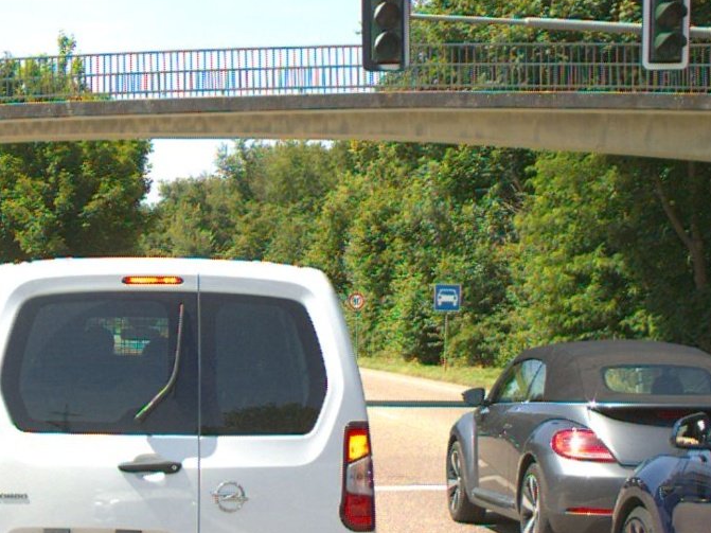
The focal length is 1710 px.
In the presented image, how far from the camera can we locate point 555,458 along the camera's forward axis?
11.7 metres

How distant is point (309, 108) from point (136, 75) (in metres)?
5.63

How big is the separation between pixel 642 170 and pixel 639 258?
223cm

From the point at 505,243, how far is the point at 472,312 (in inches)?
125

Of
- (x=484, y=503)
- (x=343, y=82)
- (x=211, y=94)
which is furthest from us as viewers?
(x=211, y=94)

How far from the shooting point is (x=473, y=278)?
5811 cm

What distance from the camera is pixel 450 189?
199 ft

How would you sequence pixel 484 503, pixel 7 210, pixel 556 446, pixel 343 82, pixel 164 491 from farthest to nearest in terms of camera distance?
pixel 7 210
pixel 343 82
pixel 484 503
pixel 556 446
pixel 164 491

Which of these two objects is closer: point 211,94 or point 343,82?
point 343,82

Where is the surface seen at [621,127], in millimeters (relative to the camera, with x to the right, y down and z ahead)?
(5423, -2702, 36204)

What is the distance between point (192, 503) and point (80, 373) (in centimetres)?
174

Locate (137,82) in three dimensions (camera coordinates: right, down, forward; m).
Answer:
(-4.73, -3.81, 36.96)

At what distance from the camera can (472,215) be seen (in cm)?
5887

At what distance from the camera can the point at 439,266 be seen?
194 ft

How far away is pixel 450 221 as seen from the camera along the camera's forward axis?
5891cm

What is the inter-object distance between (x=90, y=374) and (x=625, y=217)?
37207mm

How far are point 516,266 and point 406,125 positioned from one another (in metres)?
20.3

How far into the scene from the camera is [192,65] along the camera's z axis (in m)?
36.8

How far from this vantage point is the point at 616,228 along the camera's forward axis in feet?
140

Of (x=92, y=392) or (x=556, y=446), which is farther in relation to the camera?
(x=556, y=446)

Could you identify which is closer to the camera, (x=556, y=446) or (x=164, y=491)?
(x=164, y=491)

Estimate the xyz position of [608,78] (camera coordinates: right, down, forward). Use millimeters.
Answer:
(5956, -4242, 41802)

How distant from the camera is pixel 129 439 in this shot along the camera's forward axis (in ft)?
21.5
